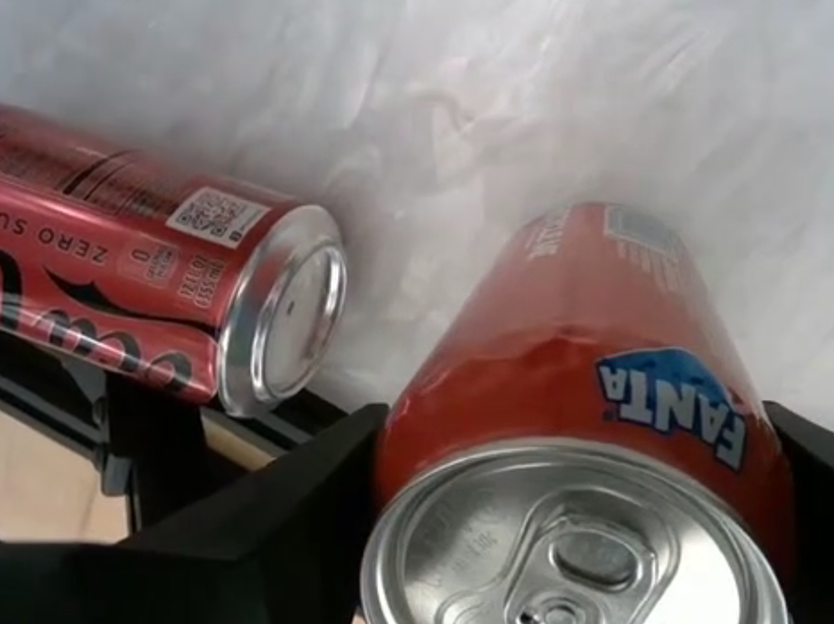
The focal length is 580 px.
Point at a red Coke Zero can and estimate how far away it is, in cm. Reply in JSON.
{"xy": [117, 233], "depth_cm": 14.5}
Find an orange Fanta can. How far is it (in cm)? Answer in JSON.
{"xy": [600, 374], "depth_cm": 6.9}
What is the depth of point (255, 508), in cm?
6.6
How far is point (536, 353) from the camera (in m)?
0.072
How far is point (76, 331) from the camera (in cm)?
15.0
